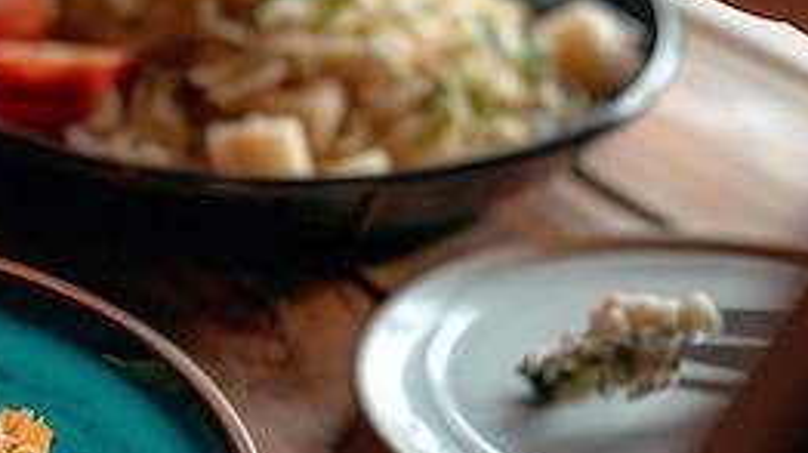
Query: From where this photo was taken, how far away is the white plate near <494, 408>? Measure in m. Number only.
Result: 1.040
